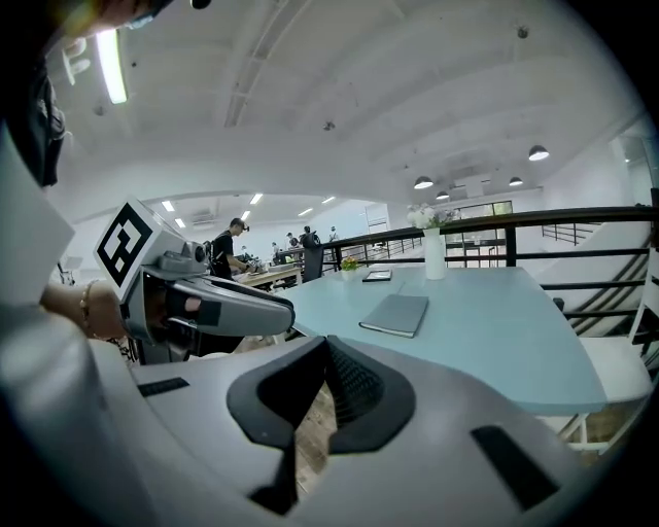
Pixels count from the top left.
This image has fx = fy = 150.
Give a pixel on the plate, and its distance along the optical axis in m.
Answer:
I don't see a plate.
Point to the notebook, then give the depth in m.
Answer:
395,315, 0.41 m
